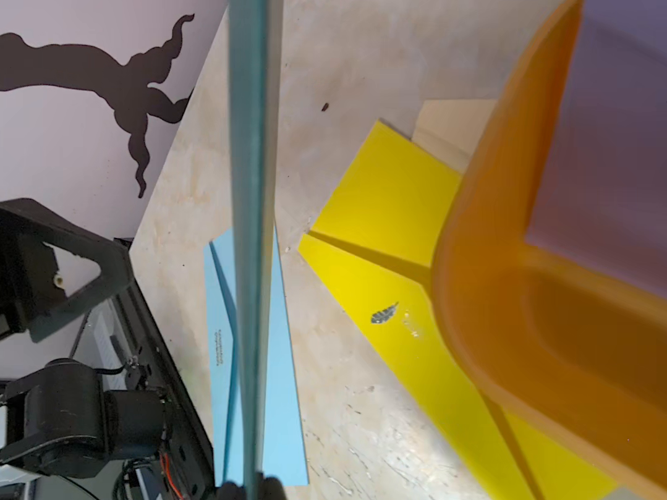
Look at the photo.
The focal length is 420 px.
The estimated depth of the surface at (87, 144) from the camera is 0.53 m.
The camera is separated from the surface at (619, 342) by 0.21 m.
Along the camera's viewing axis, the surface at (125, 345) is 0.51 m out.
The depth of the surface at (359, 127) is 0.33 m.
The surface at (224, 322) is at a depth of 0.38 m.
